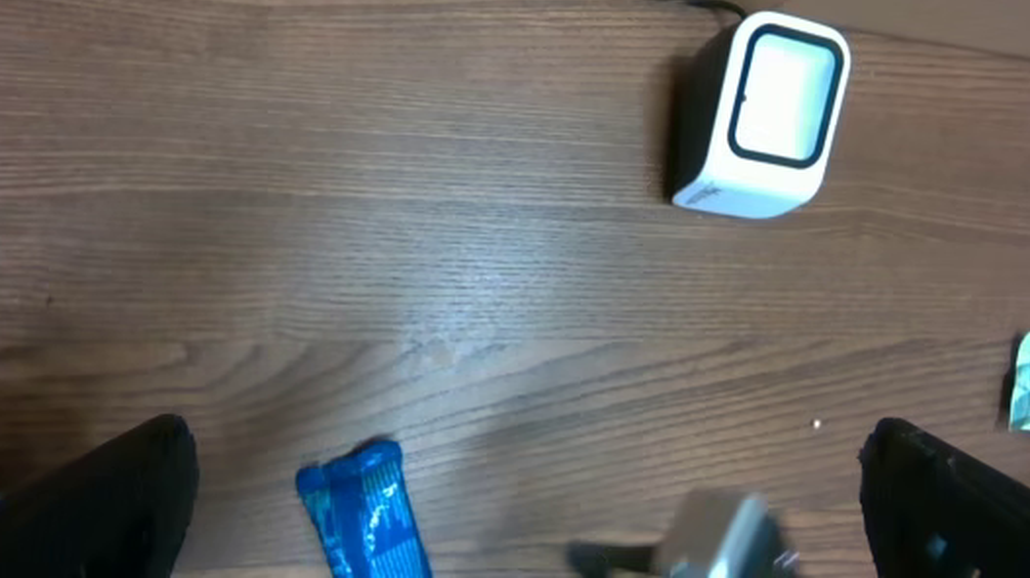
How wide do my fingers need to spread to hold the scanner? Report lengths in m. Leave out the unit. 0.116
